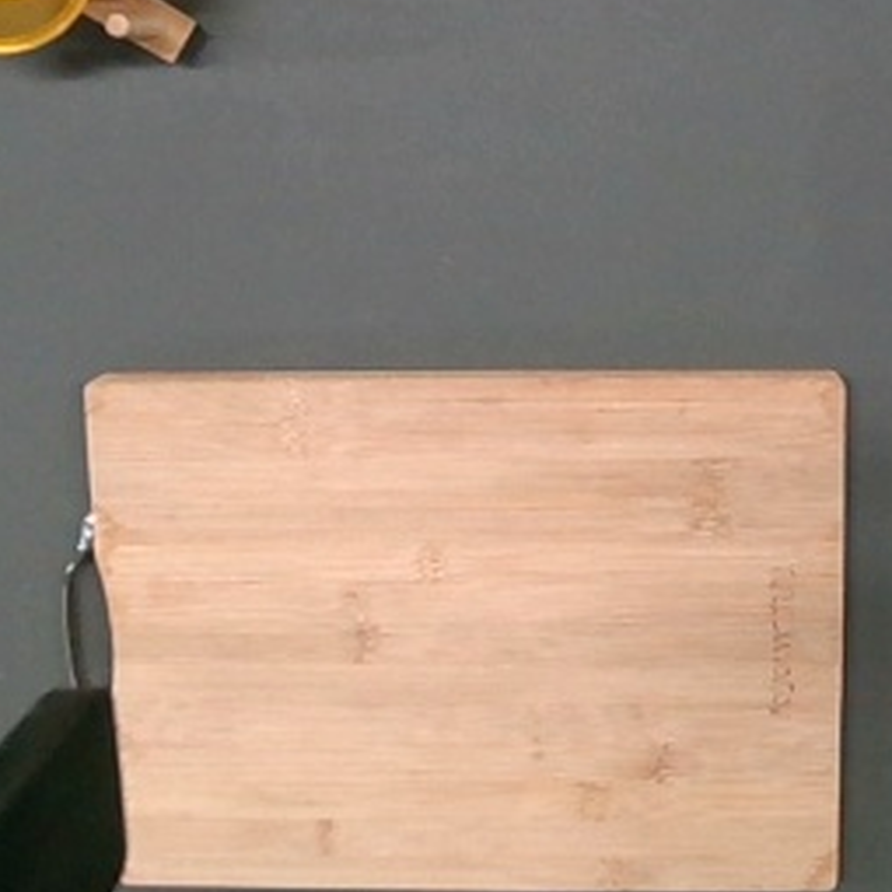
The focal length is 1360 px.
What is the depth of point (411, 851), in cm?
62.1
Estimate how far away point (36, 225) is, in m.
0.599
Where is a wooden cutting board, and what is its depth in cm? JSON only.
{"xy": [466, 631], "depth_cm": 60.5}
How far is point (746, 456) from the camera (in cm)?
58.8
